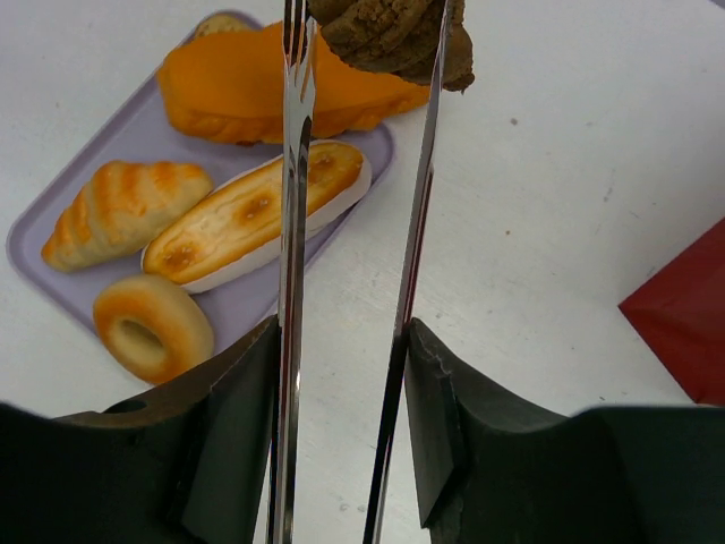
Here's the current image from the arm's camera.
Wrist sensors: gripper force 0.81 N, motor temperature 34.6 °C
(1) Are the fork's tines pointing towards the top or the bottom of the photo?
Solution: Towards the top
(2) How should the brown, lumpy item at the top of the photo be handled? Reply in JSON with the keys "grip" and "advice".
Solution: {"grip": "gentle", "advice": "Press lightly from both sides and move slowly so it isn't crushed or dropped."}
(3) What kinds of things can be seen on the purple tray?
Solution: Croissant-like roll, ring-shaped bread, long bun, orange loaf-like item
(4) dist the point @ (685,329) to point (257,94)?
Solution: around 390 millimeters
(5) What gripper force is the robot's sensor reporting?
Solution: The gripper force is 0.81 N.
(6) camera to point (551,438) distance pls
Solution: around 43 millimeters
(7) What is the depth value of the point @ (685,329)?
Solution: around 354 millimeters
